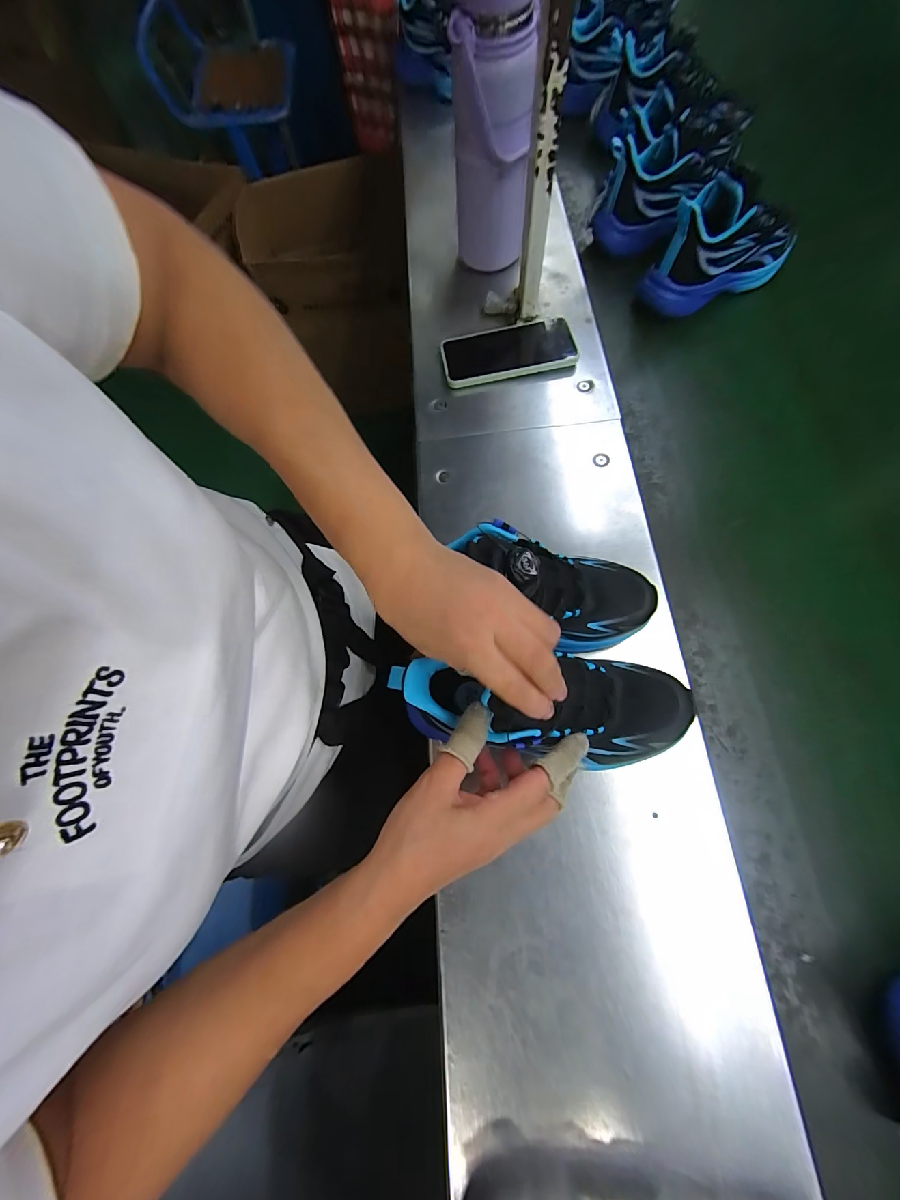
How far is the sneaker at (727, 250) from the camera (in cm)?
51.8
